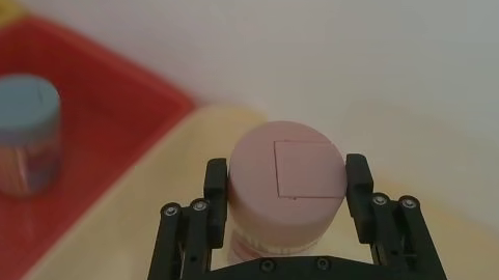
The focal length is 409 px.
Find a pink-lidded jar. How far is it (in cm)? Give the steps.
Pixel: (282, 170)
Edges: (229, 192), (344, 193)
Apparent size = sqrt((344 - 229)**2 + (193 - 192)**2) = 115 px
Real size ~ 4.4 cm
Distance from the camera = focal length * real size / apparent size = 409 * 4.4 / 115 = 15.6 cm
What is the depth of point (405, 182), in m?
0.313
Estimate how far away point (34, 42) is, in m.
0.352
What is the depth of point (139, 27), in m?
0.339
